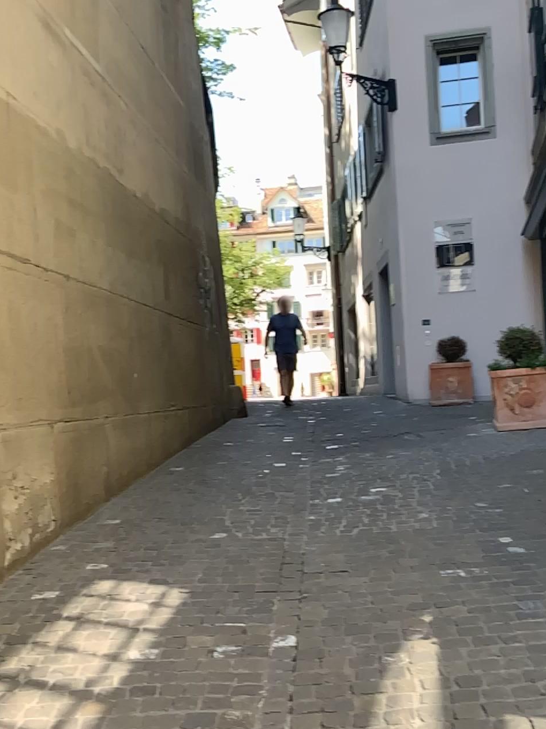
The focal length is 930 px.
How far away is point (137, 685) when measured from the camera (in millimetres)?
3075

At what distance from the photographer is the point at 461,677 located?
295 centimetres

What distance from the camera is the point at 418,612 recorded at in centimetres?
361

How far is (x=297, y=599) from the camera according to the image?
12.8 ft

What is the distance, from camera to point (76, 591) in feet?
13.5

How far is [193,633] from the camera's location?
11.6ft
